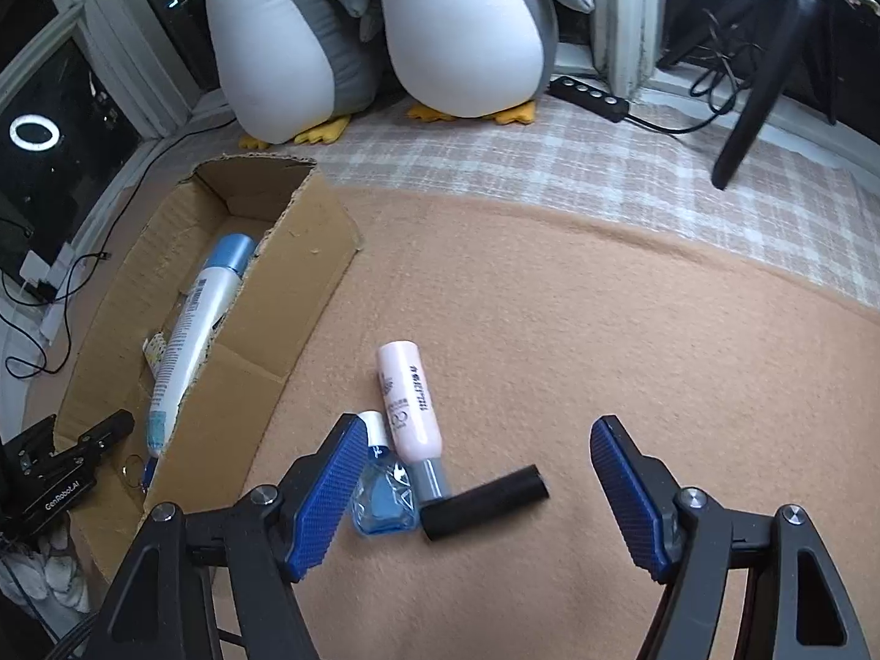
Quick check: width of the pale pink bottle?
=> Just about 2 cm.
